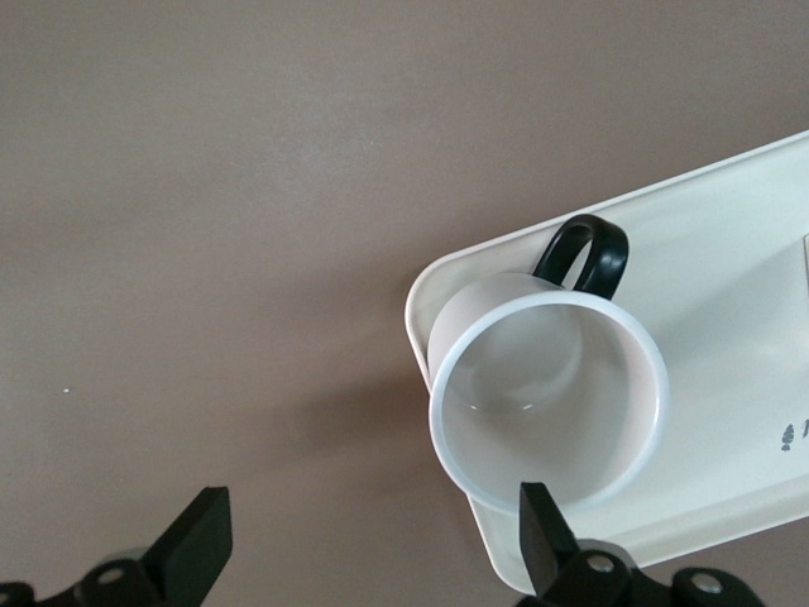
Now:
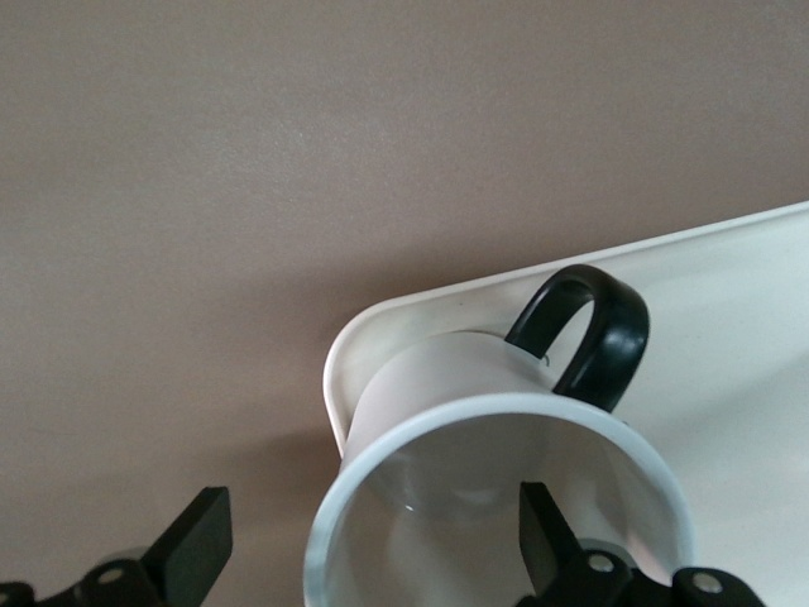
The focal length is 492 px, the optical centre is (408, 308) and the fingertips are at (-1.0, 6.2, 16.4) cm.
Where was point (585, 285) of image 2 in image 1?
[586, 227]
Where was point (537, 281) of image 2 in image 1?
[553, 230]
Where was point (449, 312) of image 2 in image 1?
[489, 261]
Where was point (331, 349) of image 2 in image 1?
[409, 294]
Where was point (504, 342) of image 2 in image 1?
[532, 276]
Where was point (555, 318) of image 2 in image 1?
[567, 254]
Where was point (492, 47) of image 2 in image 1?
[504, 64]
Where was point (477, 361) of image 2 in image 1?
[514, 285]
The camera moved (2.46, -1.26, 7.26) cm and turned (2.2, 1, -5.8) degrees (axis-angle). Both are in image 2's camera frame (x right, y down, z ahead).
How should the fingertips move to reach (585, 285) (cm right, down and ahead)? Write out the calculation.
Match in image 1: (586, 227)
Lens distortion: small
With the camera's turn undone = (586, 227) rotated by (-2.2, -1, 5.8) degrees = (582, 264)
Parallax in y = 264 - 285 = -21 px
Pixels from centre = 264 - 308 = -44 px
Depth = (focal length * move down - pixels from centre * move ahead) / parallax = (492 * (-1.26) - (-44) * 7.26) / (-21) = (-619.92 - (-319.44)) / (-21) = -300.48 / (-21) = 14.3 cm
Right of the camera = (x - centre x) * depth / focal length = (585 - 408) * 14.3 / 492 = 5.1 cm
Down from the camera = (y - centre y) * depth / focal length = (285 - 308) * 14.3 / 492 = -0.7 cm
Offset = (right, down, depth) - fingertips = (5.1, -0.7, 14.3) - (-1.0, 6.2, 16.4) = (6.1, -6.9, -2.1) cm
Would closing now pinch that exact spot? no
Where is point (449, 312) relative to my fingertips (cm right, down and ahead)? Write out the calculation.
Match in image 1: (489, 261)
Lens distortion: small
With the camera's turn undone = (489, 261) rotated by (-2.2, -1, 5.8) degrees = (483, 288)
Parallax in x = 483 - 449 = 34 px
Pixels from centre = 483 - 408 = 75 px
Depth = (focal length * move right - pixels from centre * move ahead) / parallax = (492 * 2.46 - 75 * 7.26) / 34 = (1210.32 - 544.5) / 34 = 665.82 / 34 = 19.6 cm
Right of the camera = (x - centre x) * depth / focal length = (449 - 408) * 19.6 / 492 = 1.6 cm
Down from the camera = (y - centre y) * depth / focal length = (312 - 308) * 19.6 / 492 = 0.2 cm
Offset = (right, down, depth) - fingertips = (1.6, 0.2, 19.6) - (-1.0, 6.2, 16.4) = (2.6, -6.0, 3.2) cm
Would closing now pinch that exact spot? no
